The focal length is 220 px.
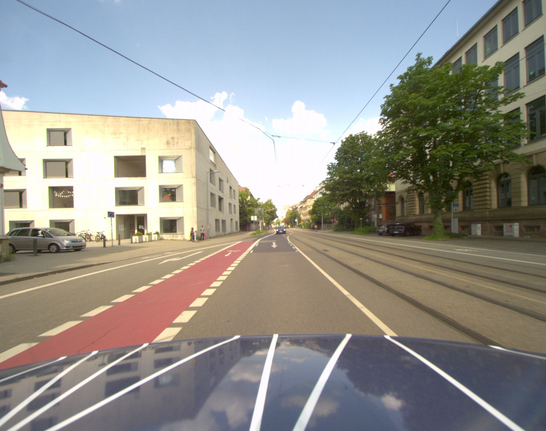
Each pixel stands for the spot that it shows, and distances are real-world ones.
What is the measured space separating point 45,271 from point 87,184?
2036cm

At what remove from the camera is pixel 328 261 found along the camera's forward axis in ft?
30.6

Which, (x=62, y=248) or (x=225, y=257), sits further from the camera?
(x=62, y=248)

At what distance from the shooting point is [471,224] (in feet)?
67.9

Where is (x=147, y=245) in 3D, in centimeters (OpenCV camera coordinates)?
(-1098, 267, 1899)

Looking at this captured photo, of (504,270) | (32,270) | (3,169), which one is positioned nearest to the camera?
(504,270)

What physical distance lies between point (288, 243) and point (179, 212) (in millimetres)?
13488

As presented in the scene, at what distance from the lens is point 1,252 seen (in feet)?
32.3

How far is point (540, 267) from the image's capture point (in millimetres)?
7282

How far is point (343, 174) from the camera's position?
106ft

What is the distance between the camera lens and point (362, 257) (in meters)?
10.2

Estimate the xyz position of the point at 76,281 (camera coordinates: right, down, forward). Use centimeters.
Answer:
(-663, 225, 728)

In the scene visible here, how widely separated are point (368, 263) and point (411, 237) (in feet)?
55.7

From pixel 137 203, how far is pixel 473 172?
1427 inches

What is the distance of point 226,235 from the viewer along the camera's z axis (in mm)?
36800

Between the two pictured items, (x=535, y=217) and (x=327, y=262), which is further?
(x=535, y=217)

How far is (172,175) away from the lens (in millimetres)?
24542

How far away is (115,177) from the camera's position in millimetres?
24794

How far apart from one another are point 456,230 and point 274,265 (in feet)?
66.0

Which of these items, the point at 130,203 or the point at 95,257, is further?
the point at 130,203

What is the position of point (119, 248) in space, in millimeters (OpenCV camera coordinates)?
(-11500, 2540, 16277)

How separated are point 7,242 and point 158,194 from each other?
14.9 meters

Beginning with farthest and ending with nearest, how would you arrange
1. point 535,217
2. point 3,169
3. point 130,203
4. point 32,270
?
1. point 130,203
2. point 535,217
3. point 3,169
4. point 32,270
